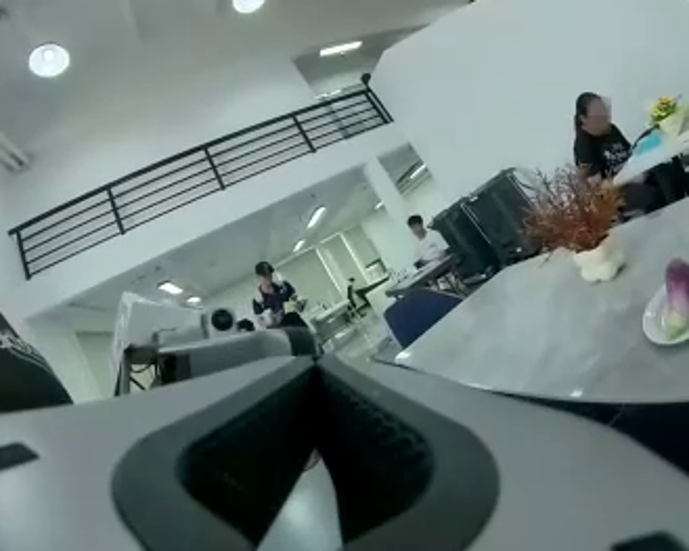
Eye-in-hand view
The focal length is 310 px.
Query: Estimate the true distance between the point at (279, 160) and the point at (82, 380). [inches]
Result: approx 198.5 in
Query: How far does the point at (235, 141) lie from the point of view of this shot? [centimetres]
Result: It's about 452.8 cm away.
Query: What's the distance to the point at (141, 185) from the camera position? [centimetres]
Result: About 400.7 cm from the camera.
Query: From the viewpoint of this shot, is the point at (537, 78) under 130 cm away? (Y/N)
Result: N.
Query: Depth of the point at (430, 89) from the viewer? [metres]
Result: Roughly 4.143 m.
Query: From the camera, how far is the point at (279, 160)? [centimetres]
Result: I'd say 471.1 cm.
